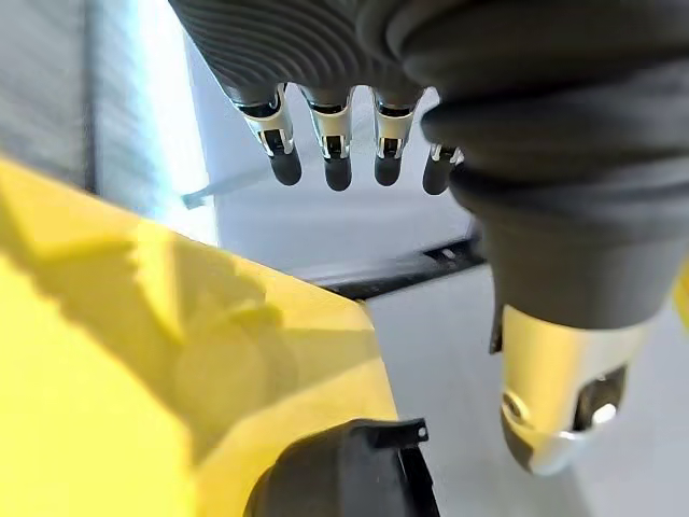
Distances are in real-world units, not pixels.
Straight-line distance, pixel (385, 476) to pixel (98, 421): 9.8 centimeters.
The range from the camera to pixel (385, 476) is 12.6 centimeters.
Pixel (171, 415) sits 11.9 centimeters from the camera.
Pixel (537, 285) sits 6.5 centimeters from the camera.
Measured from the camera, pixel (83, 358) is 10.3 centimeters away.
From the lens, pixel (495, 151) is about 5.6 centimeters away.
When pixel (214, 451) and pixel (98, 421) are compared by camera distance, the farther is pixel (214, 451).
